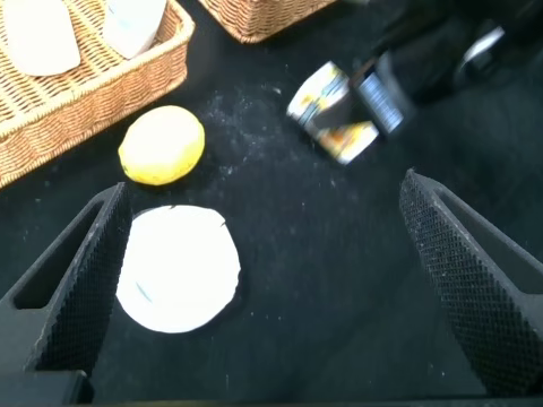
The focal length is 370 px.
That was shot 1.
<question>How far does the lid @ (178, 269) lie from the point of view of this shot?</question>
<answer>29.6 centimeters.</answer>
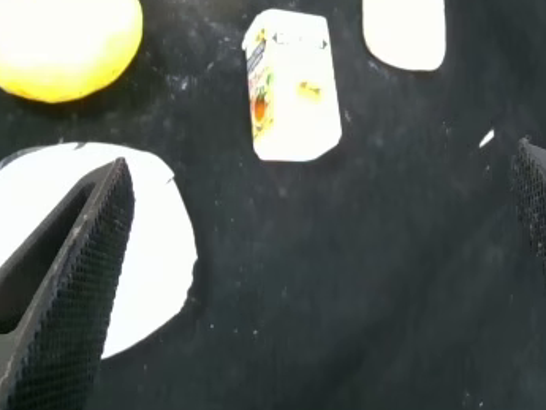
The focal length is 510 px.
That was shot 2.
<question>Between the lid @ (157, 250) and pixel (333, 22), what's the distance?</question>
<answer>20.6 centimeters.</answer>
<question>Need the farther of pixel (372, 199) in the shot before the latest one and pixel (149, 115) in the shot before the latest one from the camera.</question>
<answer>Pixel (372, 199) in the shot before the latest one.</answer>
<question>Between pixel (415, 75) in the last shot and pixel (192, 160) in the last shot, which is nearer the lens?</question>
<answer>Pixel (192, 160) in the last shot.</answer>
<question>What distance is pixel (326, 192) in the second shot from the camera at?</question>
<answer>32.2 centimeters.</answer>
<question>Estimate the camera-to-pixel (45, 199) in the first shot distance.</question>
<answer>30.6 centimeters.</answer>
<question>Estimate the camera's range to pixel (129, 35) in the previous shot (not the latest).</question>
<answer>35.3 centimeters.</answer>
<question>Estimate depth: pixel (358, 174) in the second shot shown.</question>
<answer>33.5 centimeters.</answer>
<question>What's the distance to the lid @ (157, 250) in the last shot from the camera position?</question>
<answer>26.2 centimeters.</answer>
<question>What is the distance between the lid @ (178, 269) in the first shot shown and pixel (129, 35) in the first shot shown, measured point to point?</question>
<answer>24.0 centimeters.</answer>
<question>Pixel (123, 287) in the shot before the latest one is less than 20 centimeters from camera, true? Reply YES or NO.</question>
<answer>NO.</answer>
